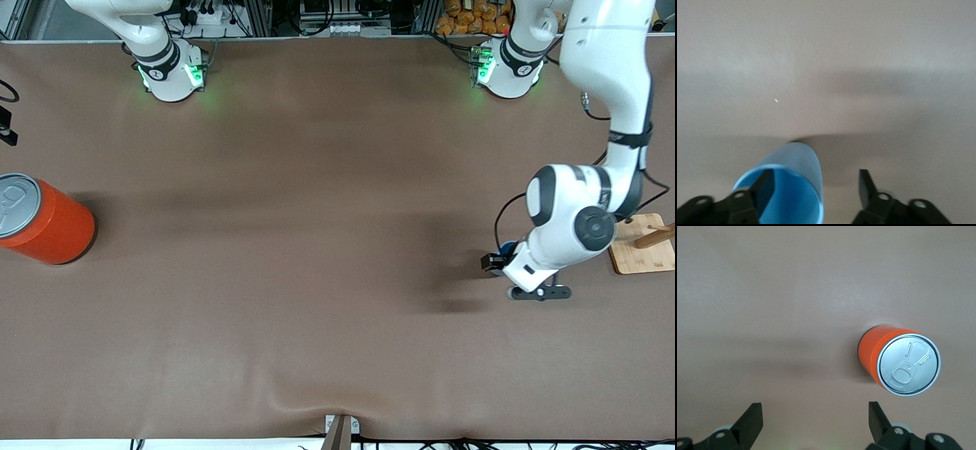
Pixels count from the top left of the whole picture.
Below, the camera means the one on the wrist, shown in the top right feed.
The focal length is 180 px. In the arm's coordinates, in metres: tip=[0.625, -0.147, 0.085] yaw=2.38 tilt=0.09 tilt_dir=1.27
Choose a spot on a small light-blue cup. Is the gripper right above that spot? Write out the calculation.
Small light-blue cup: pixel (794, 161)
Going straight down, the gripper lands at: (816, 182)
Gap right in the image ≈ -0.021 m
Gap up in the image ≈ 0.015 m
Image right, in the arm's axes = (cos(yaw), sin(yaw)) = (cos(2.38), sin(2.38)) = (-0.724, 0.690)
Image up, in the arm's axes = (-sin(yaw), cos(yaw)) = (-0.690, -0.724)
Move = gap right × image right + gap up × image up = -0.021 × (-0.724, 0.690) + 0.015 × (-0.690, -0.724) = (0.005, -0.025) m
Target = tip + move = (0.625, -0.147) + (0.005, -0.025) = (0.630, -0.172) m
Length of the move = √(0.005² + (-0.025)²) = 0.025 m
Lined up (within 0.02 m)? 0.025 ≥ 0.02, so no
